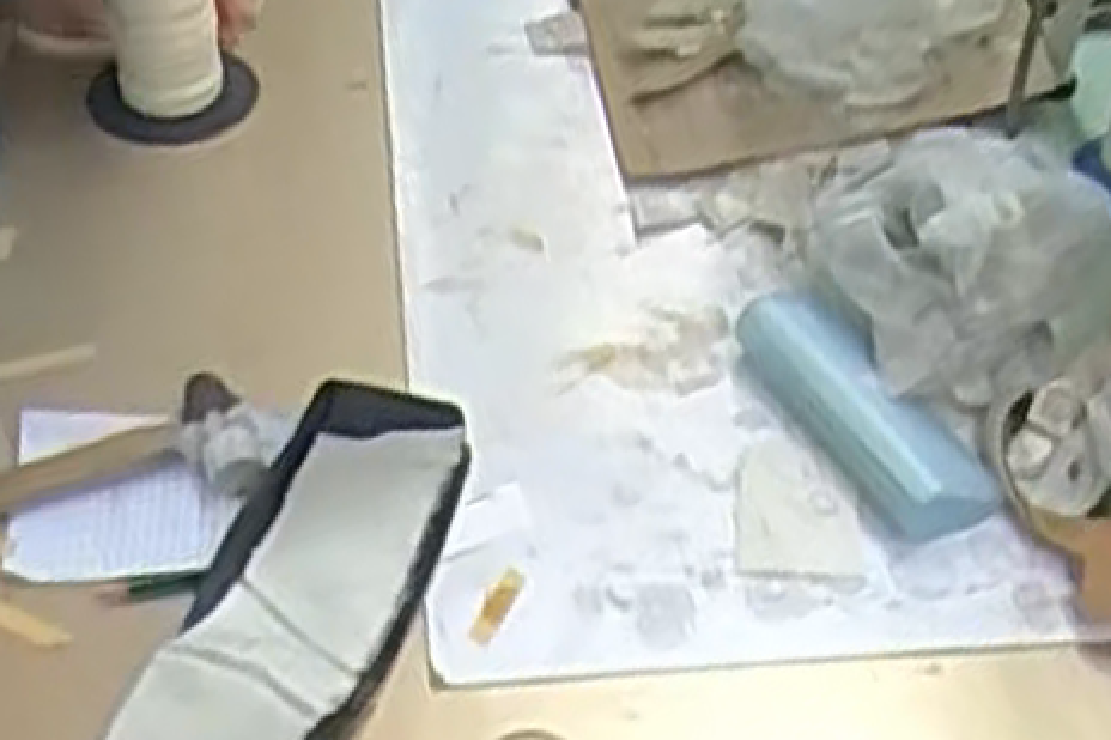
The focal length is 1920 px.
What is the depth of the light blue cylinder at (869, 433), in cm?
90.7
